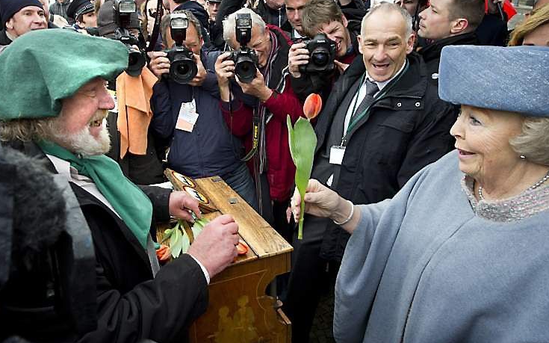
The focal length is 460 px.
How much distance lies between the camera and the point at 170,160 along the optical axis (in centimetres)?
306

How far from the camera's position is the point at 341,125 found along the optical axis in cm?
256

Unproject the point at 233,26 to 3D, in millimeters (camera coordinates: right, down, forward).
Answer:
(-278, -980, 3109)

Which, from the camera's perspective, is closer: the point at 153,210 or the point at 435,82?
the point at 153,210

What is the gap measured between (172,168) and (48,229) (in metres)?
2.37

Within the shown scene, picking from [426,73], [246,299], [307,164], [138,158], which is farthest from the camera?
[138,158]

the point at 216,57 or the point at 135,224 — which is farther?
the point at 216,57

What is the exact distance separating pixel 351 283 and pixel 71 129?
1.18 meters

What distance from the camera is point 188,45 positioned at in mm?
3159

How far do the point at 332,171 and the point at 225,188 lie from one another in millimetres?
592

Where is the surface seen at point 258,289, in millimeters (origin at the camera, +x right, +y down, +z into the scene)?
(-66, 473, 1856)

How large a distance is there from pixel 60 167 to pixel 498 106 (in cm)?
135

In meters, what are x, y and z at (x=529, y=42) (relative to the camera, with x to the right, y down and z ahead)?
(1.24, -0.63, 2.25)

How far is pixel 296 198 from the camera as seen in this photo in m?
1.69

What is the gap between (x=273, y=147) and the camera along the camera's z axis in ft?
10.4

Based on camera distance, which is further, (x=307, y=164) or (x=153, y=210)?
(x=153, y=210)

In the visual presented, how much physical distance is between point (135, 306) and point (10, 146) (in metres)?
0.63

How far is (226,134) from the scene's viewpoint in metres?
3.08

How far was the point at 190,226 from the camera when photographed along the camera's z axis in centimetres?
202

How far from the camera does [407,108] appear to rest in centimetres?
233

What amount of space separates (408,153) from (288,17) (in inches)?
79.8

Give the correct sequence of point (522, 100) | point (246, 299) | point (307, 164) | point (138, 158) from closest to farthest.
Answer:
point (522, 100) < point (307, 164) < point (246, 299) < point (138, 158)

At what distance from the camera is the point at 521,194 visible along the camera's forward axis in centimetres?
139
